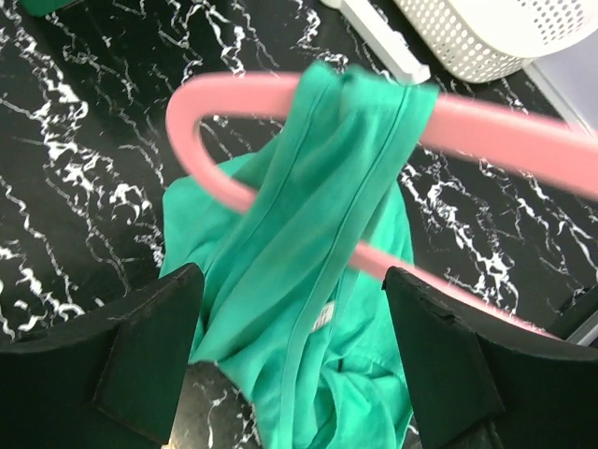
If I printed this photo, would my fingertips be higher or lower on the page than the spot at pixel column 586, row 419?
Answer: higher
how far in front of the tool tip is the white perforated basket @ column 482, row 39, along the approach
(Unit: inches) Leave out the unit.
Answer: 14.2
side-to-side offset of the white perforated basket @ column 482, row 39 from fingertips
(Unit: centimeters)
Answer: 21.3 right
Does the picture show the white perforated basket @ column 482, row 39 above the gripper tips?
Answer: yes
